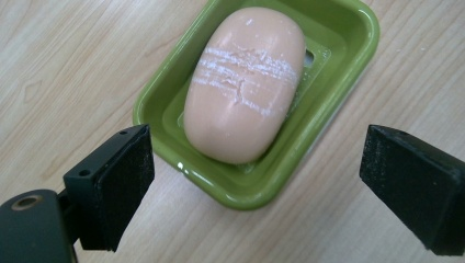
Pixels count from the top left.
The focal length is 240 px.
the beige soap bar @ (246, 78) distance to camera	12.9 cm
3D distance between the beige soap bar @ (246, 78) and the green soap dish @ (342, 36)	6.9 cm
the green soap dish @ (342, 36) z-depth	14.6 cm
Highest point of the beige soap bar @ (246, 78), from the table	3.5 cm
